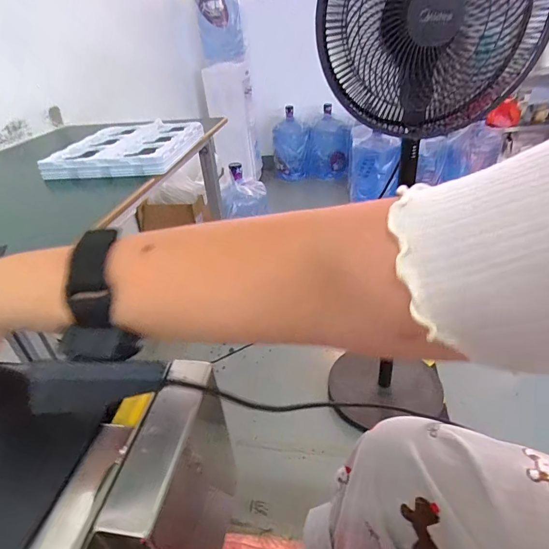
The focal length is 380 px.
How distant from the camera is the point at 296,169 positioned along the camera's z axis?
2.668 m

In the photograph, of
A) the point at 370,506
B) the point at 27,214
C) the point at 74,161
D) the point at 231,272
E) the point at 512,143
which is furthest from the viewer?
the point at 512,143

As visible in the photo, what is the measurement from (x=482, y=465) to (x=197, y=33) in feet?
7.098

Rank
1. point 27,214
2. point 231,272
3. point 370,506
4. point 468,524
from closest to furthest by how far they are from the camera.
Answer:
point 231,272 → point 468,524 → point 370,506 → point 27,214

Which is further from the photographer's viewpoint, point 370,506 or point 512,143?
point 512,143

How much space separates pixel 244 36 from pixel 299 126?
636mm

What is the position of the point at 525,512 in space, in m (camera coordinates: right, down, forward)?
(0.233, 0.221, 0.353)

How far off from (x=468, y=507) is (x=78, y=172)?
2.842ft

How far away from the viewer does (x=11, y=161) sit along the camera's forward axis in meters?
0.994

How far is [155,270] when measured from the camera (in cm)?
21.2

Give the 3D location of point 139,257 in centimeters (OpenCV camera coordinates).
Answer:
(-7.6, -0.9, 21.4)

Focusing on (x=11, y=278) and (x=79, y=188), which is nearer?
(x=11, y=278)

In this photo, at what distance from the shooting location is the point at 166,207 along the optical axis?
66.01 inches

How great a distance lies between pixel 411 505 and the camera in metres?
0.408

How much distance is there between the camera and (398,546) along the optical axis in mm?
409

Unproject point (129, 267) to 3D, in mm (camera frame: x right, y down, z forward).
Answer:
(-82, -4, 214)

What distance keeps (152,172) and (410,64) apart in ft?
1.736

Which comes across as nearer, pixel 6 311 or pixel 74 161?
pixel 6 311

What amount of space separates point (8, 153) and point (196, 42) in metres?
1.344

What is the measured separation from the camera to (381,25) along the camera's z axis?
58.5cm

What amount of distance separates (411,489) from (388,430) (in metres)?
0.070

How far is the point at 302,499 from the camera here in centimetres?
97.9

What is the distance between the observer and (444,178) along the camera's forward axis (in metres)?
2.219
